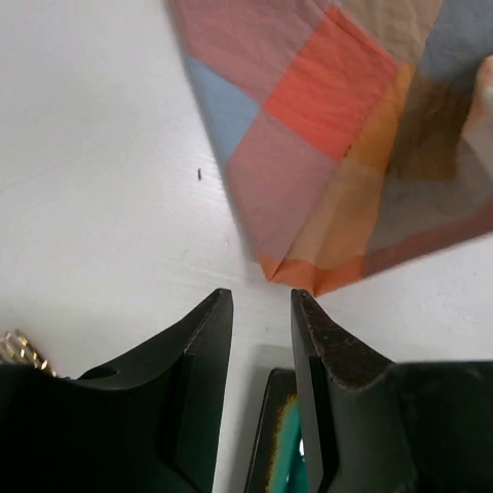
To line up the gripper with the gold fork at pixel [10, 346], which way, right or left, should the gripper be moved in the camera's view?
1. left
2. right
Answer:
1. left
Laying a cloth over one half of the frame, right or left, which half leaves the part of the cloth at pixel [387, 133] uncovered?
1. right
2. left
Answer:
2. left
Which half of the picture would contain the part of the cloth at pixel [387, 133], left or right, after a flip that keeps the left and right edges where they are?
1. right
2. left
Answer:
1. right
